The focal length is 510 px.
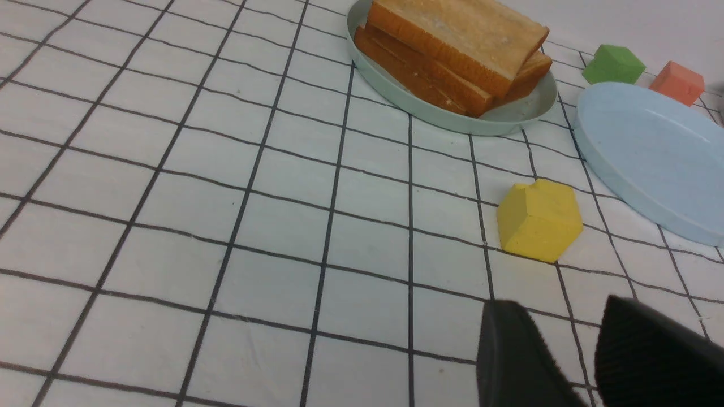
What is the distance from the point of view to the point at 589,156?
1.286 feet

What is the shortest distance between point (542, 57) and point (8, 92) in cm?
35.7

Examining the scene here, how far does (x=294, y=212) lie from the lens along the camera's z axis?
27.5cm

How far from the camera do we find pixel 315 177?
11.75 inches

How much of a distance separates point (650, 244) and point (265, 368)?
0.279 m

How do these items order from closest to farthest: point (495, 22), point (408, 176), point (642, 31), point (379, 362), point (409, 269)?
1. point (379, 362)
2. point (409, 269)
3. point (408, 176)
4. point (495, 22)
5. point (642, 31)

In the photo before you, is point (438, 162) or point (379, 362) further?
point (438, 162)

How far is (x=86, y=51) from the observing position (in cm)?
31.5

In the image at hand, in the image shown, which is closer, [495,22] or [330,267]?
[330,267]

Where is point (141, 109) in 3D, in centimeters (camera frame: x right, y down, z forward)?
(-12.8, -5.7, 29.3)

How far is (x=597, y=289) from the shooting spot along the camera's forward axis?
0.989 feet

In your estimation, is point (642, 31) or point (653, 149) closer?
point (653, 149)

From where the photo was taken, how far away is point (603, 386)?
4.43 inches

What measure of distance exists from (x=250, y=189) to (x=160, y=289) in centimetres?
7.6

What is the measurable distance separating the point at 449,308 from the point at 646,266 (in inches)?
6.30

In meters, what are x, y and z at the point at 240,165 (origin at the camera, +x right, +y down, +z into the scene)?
(-0.069, -0.025, 0.286)

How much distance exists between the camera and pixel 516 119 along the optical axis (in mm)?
398

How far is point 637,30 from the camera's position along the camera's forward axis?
1.779 feet

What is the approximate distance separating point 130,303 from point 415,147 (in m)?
0.205

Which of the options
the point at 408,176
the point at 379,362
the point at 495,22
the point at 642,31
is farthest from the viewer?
the point at 642,31

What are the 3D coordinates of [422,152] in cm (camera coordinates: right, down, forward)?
(3.9, -3.9, 34.6)

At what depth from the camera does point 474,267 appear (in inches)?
11.14

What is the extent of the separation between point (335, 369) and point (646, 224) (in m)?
0.266
